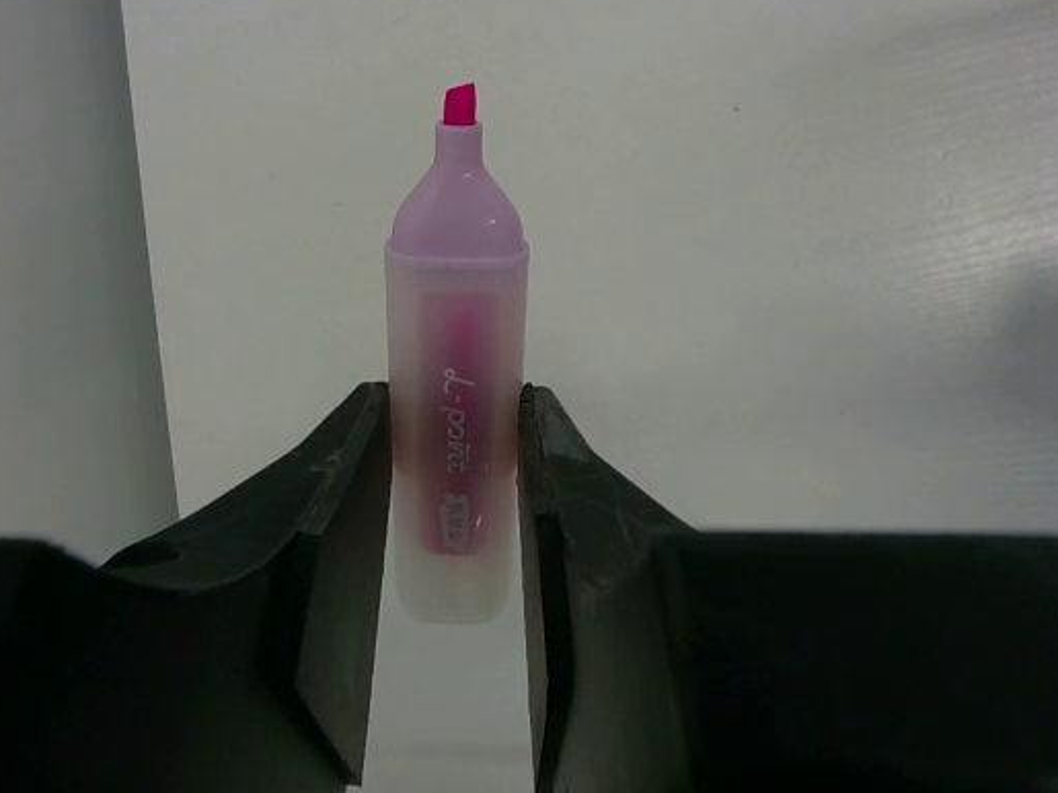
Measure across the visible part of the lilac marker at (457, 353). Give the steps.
True size ≈ 2.2 cm
Edge pixels: (389, 353), (522, 353)
Size in pixels = 522 − 389 = 133 px
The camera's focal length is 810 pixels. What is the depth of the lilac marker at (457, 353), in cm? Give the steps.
Distance from the camera = focal length × true size ÷ size in pixels = 810 × 2.2 ÷ 133 = 13.4 cm
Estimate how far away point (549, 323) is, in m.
0.354
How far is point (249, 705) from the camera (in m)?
0.061
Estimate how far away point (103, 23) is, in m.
0.572
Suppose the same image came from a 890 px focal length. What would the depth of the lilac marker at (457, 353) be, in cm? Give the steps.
Distance from the camera = focal length × true size ÷ size in pixels = 890 × 2.2 ÷ 133 = 14.7 cm
